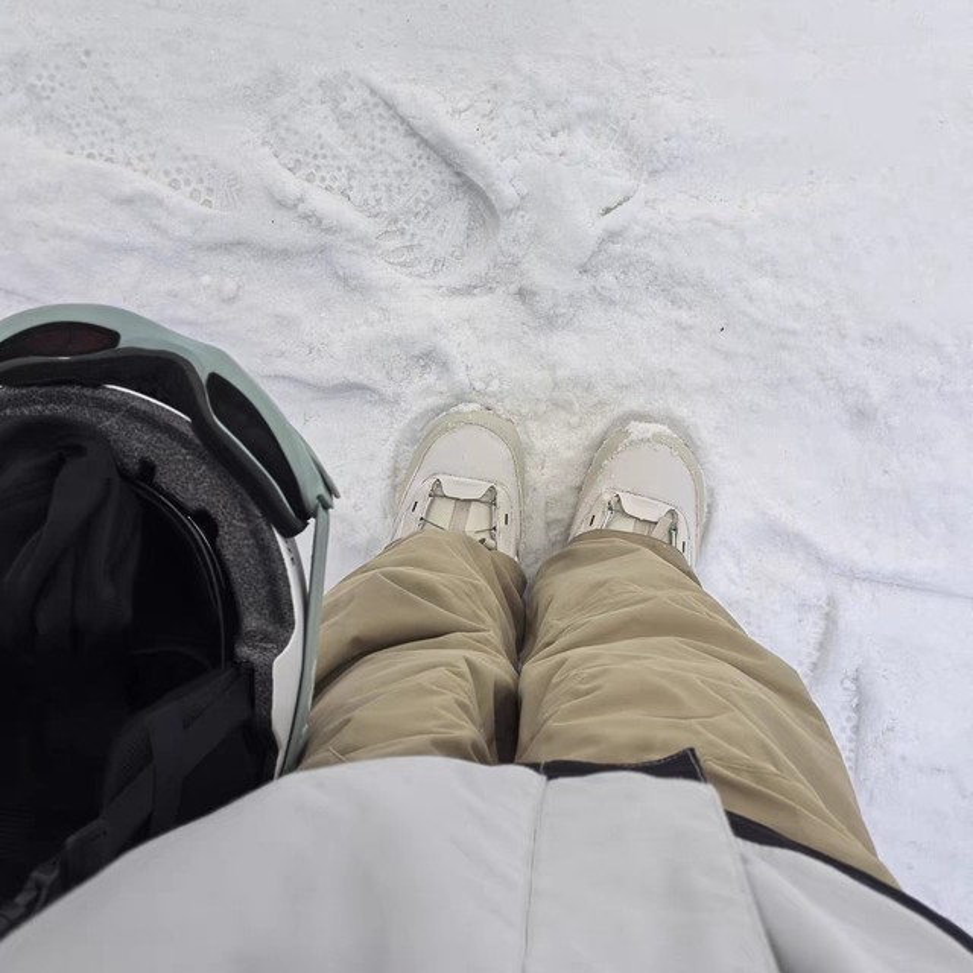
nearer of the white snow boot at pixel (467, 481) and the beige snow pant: beige snow pant
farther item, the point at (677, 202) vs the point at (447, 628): point at (677, 202)
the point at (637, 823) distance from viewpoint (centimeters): 66.1
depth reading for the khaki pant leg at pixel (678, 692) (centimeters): 82.5
